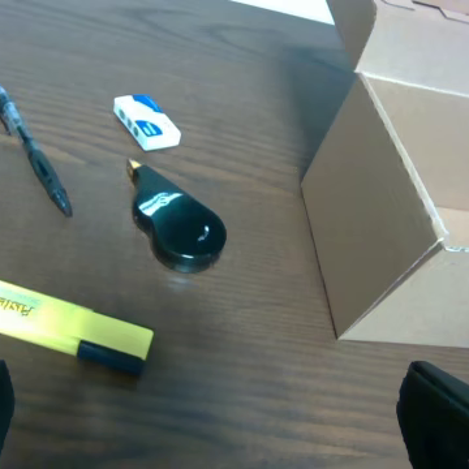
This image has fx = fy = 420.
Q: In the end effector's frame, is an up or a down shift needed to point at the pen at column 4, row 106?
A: Up
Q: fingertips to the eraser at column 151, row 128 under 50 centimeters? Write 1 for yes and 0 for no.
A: 1
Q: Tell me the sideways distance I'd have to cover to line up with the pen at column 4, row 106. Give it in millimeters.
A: Left by 145 millimeters
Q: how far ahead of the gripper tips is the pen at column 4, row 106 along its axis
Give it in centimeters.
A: 24.6 centimeters
